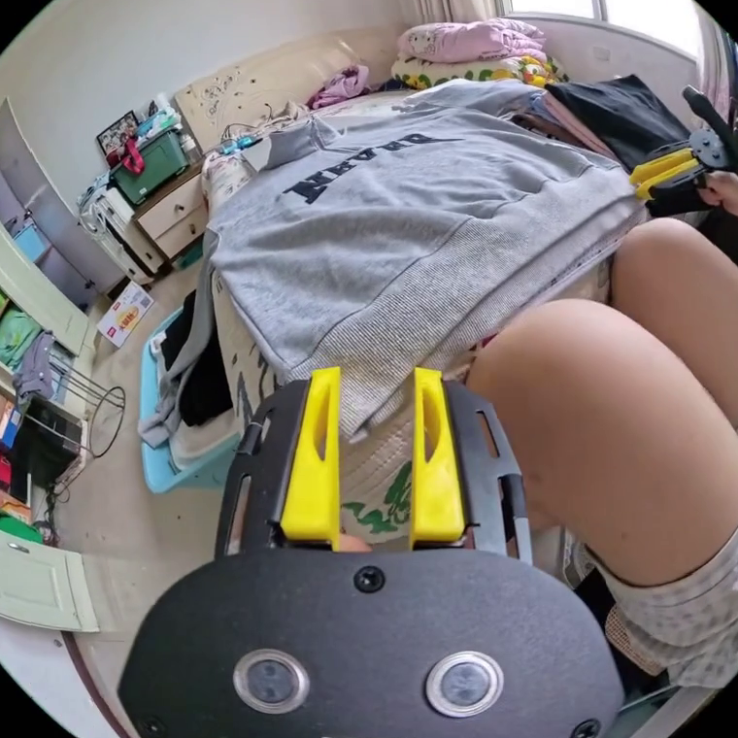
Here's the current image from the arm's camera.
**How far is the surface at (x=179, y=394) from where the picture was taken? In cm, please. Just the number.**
62.7

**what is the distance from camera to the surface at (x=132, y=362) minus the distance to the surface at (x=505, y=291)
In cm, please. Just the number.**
121.2

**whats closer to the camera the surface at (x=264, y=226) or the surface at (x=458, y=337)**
surface at (x=458, y=337)

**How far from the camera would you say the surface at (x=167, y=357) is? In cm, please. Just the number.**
75.6

